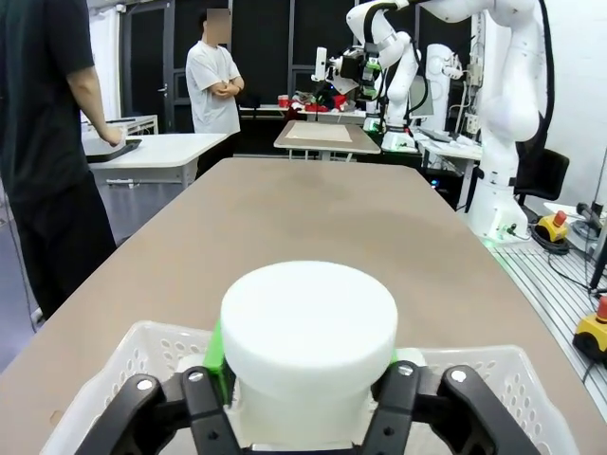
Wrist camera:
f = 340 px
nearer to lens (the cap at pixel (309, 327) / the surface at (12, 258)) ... The cap at pixel (309, 327)
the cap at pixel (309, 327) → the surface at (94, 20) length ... 19.1 ft
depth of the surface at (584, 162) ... 7.3 ft
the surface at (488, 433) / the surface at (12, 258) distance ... 10.2 ft
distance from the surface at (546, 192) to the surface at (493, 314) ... 8.1 ft
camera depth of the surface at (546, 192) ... 7.1 ft
